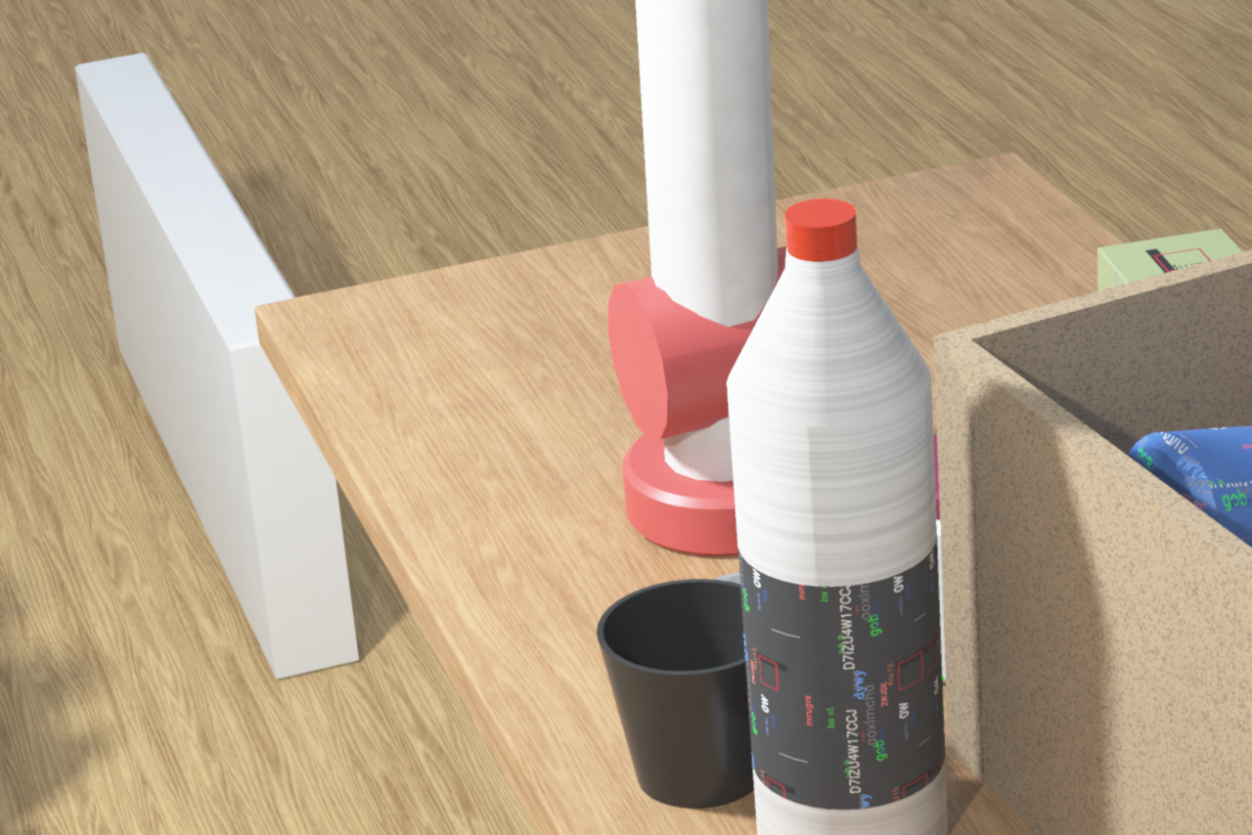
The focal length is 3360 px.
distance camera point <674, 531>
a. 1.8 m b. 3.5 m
a. 1.8 m
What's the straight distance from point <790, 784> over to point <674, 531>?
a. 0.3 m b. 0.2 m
a. 0.3 m
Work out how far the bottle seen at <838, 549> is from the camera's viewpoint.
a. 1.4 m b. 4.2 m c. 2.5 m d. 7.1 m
a. 1.4 m
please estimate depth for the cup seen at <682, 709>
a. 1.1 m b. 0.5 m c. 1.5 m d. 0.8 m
c. 1.5 m
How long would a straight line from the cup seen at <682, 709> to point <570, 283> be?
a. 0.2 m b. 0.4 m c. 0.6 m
c. 0.6 m
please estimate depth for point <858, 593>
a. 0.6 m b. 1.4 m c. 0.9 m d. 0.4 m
b. 1.4 m
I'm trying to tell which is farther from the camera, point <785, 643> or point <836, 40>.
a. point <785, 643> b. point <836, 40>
b. point <836, 40>
